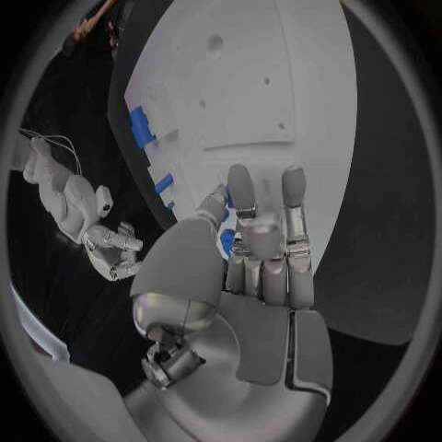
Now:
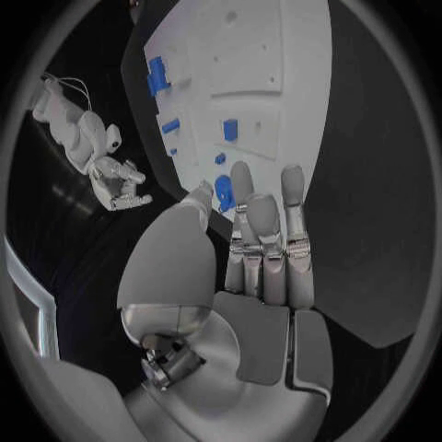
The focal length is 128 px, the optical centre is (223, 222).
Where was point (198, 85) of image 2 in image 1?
[187, 137]
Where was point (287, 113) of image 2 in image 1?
[302, 166]
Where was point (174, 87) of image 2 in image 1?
[160, 139]
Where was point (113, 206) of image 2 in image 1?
[114, 276]
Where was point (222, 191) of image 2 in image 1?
[230, 250]
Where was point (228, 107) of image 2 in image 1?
[227, 162]
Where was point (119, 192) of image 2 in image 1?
[119, 259]
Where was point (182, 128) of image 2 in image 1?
[176, 184]
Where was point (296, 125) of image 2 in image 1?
[314, 179]
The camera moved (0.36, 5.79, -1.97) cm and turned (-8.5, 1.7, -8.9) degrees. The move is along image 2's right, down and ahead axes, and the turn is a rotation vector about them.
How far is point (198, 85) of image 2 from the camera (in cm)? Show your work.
In image 1: (187, 137)
Lens distortion: too large to triangulate
Estimated depth ~ 16.5 cm
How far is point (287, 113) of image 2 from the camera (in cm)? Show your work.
In image 1: (302, 166)
Lens distortion: too large to triangulate
Estimated depth ~ 12.1 cm
